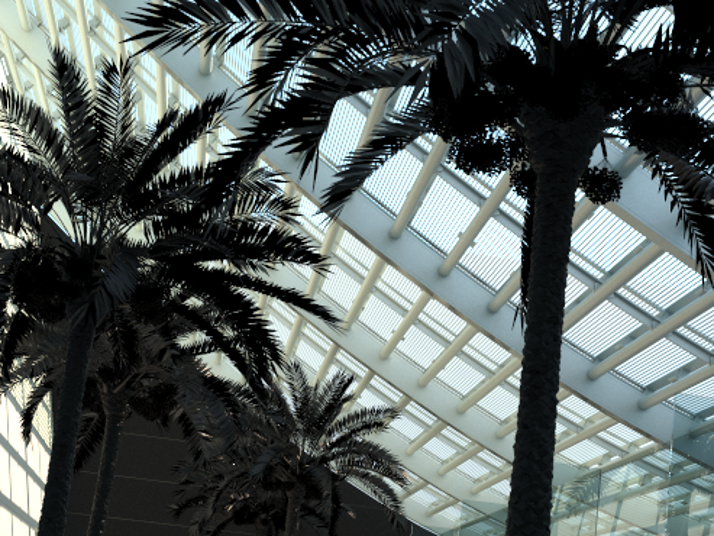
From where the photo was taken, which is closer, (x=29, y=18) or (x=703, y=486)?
(x=703, y=486)

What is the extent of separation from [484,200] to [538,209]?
934cm

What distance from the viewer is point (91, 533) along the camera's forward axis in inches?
709

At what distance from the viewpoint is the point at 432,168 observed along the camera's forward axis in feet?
55.9

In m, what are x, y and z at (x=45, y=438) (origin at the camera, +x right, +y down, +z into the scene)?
(-8.21, 4.56, 34.17)

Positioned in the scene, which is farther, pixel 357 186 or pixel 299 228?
pixel 299 228

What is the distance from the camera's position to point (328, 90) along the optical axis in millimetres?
6762

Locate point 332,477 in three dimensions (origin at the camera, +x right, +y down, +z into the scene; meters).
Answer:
(-0.51, 4.31, 25.84)

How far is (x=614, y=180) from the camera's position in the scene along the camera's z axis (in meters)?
8.46

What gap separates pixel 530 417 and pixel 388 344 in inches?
679

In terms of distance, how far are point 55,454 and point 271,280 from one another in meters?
13.4

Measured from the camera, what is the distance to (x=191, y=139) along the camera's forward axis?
1400 cm

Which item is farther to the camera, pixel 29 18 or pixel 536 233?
pixel 29 18

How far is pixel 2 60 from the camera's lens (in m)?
31.9

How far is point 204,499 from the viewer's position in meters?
34.0

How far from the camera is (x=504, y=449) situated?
1003 inches

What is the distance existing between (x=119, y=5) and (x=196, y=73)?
1.54m

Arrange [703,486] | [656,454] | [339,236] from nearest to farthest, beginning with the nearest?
[703,486], [656,454], [339,236]

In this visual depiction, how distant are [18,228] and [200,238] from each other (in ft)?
5.92

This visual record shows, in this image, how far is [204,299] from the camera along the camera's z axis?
42.7 ft

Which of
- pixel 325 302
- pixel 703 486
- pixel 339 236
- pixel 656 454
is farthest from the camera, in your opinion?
pixel 325 302

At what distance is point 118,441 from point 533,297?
11.9 metres

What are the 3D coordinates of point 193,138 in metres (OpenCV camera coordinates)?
(-1.73, -1.36, 14.02)
